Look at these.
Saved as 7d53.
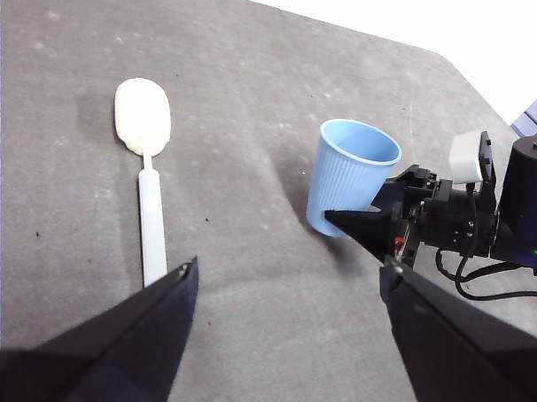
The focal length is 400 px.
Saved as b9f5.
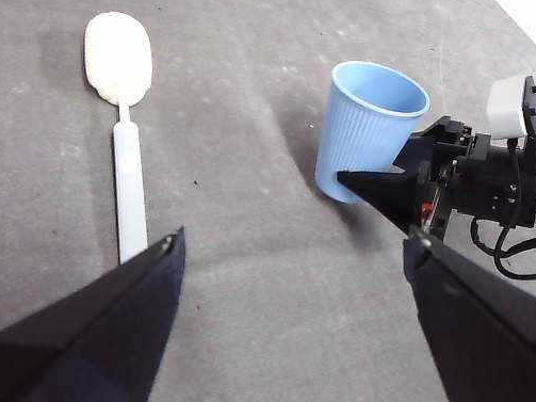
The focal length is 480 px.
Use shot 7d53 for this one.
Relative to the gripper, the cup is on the right.
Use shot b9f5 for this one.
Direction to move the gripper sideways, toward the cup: right.
